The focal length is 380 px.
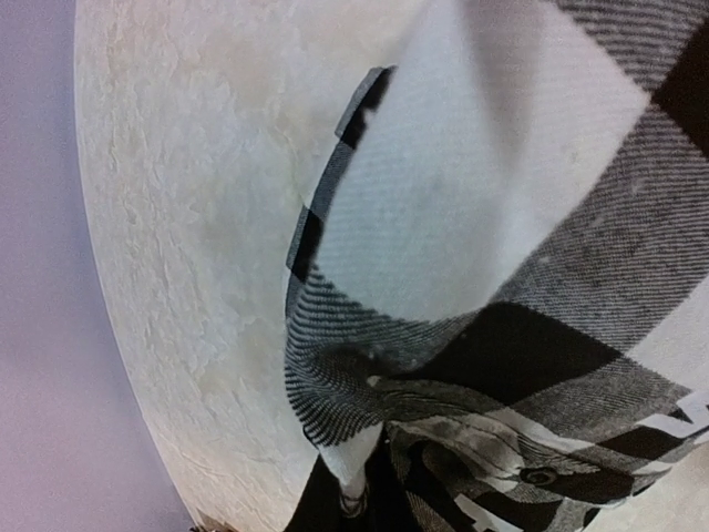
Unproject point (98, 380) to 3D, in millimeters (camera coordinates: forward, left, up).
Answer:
(417, 346, -164)

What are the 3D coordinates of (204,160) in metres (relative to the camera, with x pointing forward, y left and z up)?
(0.246, 0.104, 0.070)

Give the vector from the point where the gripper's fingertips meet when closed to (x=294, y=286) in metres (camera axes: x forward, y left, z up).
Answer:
(0.134, 0.035, 0.037)

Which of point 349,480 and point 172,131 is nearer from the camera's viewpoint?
point 349,480

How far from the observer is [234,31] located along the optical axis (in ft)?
0.677

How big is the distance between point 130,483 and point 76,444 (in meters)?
0.109

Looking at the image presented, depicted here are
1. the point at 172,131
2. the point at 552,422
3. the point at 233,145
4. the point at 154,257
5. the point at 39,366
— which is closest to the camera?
the point at 552,422

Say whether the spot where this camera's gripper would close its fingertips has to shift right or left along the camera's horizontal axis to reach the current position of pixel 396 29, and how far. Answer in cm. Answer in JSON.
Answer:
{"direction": "right", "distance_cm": 2.1}

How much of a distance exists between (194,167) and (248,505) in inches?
13.92

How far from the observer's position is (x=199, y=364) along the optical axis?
31.2 cm

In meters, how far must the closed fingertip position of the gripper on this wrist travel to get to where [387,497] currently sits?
0.029

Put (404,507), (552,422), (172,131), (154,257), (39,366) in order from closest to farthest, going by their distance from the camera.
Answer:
(404,507), (552,422), (172,131), (154,257), (39,366)

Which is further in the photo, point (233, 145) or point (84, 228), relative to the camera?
point (84, 228)

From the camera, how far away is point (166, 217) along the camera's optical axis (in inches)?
11.30

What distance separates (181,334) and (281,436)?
0.131m

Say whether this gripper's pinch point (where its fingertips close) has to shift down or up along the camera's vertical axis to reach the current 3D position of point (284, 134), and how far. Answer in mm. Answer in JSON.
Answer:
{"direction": "up", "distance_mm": 124}

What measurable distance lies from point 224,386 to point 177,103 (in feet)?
0.766

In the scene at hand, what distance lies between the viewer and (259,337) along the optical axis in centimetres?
25.6

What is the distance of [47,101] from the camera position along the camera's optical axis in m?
0.350

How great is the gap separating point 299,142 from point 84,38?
15.51 inches

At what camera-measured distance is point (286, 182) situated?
0.211 metres

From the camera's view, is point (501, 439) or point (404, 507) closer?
point (404, 507)

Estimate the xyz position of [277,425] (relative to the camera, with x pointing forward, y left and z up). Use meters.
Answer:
(0.273, 0.058, -0.129)

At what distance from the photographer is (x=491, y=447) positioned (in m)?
0.110

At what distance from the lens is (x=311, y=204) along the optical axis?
20.6 cm

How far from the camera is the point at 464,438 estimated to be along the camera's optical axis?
11.3 cm

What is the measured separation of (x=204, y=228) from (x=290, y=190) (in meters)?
0.090
